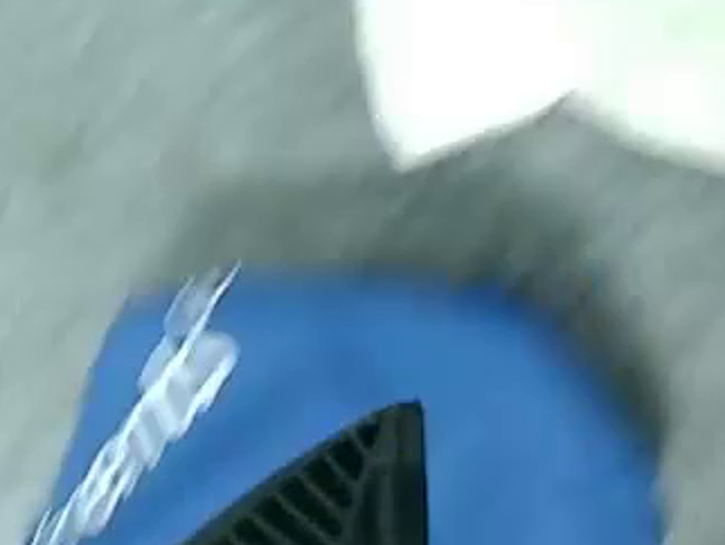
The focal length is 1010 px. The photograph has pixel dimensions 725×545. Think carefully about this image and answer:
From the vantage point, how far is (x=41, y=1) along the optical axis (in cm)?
25.9

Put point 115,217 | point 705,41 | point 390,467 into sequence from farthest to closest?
1. point 115,217
2. point 705,41
3. point 390,467

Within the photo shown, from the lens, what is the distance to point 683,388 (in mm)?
226

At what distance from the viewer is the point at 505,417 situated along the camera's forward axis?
0.197m

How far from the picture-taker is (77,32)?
25.7cm

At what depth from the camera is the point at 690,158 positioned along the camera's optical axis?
21.6 centimetres

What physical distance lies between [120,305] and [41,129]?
0.048m

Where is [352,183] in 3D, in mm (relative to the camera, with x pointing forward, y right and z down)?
(241, -2, -21)

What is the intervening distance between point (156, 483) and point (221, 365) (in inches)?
1.08

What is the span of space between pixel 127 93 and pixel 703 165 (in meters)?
0.139

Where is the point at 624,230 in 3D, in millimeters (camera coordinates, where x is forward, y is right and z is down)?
(224, 59, -9)

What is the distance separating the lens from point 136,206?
0.857 feet

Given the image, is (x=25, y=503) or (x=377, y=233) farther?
(x=25, y=503)

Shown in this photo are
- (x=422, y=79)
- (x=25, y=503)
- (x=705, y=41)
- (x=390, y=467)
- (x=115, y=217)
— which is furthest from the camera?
(x=25, y=503)

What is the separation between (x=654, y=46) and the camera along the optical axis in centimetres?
21.5

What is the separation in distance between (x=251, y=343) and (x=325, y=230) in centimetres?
3.9

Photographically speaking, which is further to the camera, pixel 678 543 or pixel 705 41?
pixel 678 543

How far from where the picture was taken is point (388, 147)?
237mm

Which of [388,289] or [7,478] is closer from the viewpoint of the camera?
[388,289]

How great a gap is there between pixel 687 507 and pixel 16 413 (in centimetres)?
17.6

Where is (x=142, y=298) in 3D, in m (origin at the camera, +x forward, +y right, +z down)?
(0.266, -0.055, 0.007)

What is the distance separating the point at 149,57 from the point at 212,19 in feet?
0.062

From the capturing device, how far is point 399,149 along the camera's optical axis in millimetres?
236
